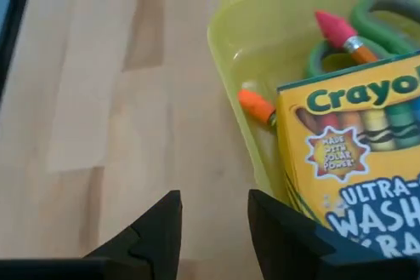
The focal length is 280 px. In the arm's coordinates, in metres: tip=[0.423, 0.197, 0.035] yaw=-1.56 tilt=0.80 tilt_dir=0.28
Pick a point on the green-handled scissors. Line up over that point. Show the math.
Green-handled scissors: at (366, 27)
Where the gripper would land: (233, 217)
Offset right in the image ≈ 0.078 m
Offset up in the image ≈ 0.093 m
Image right, in the arm's axes = (cos(yaw), sin(yaw)) = (cos(-1.56), sin(-1.56)) = (0.011, -1.000)
Image up, in the arm's axes = (-sin(yaw), cos(yaw)) = (1.000, 0.011)
Move = offset right * image right + offset up * image up = 0.078 * (0.011, -1.000) + 0.093 * (1.000, 0.011) = (0.094, -0.077) m
Goal = tip + move = (0.423, 0.197) + (0.094, -0.077) = (0.517, 0.120) m
Distance to move = sqrt(0.094^2 + (-0.077)^2) = 0.122 m
Already lined up (within 0.02 m)? 0.122 >= 0.02, so no
